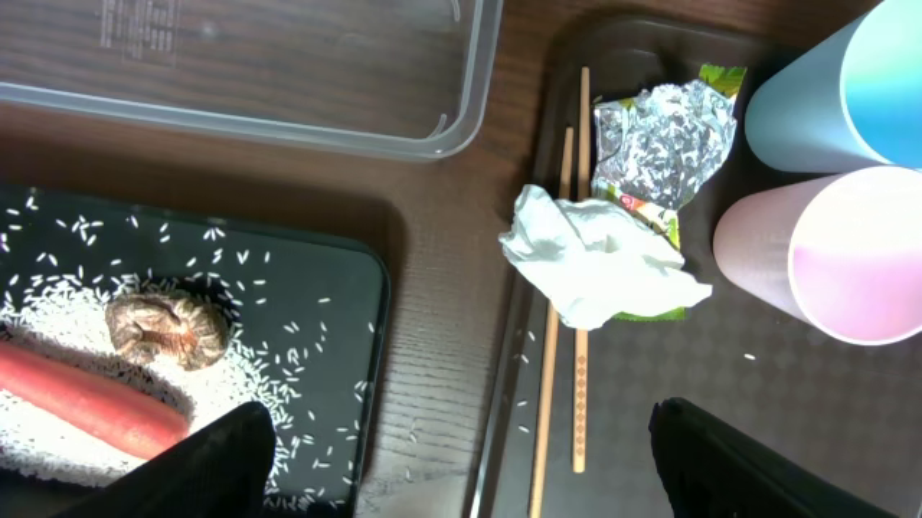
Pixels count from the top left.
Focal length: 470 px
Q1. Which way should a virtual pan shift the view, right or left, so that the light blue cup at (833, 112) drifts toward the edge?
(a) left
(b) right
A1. (a) left

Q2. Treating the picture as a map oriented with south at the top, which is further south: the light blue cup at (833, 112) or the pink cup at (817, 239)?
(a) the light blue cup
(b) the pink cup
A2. (a) the light blue cup

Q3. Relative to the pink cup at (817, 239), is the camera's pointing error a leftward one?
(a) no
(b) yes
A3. (b) yes

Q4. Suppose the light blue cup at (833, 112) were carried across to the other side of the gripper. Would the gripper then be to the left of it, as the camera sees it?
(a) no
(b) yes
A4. (a) no

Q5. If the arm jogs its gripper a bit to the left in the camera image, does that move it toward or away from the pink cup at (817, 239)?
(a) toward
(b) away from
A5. (b) away from

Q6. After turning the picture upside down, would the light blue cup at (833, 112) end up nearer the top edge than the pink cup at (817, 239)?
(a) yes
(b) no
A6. (b) no

